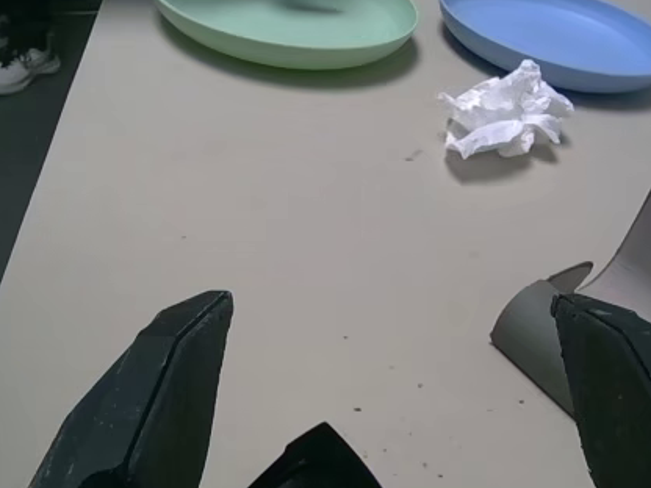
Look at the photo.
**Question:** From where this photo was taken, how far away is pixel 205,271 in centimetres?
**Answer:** 23.9

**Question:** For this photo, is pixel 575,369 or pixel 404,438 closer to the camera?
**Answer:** pixel 575,369

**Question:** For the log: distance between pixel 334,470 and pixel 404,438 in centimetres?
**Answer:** 3.5

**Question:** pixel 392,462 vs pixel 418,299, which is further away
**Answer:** pixel 418,299

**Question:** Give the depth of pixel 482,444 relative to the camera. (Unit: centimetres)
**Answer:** 20.1

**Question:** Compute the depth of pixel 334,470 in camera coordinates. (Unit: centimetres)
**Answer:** 17.1

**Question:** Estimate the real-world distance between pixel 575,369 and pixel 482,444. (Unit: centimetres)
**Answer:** 9.9

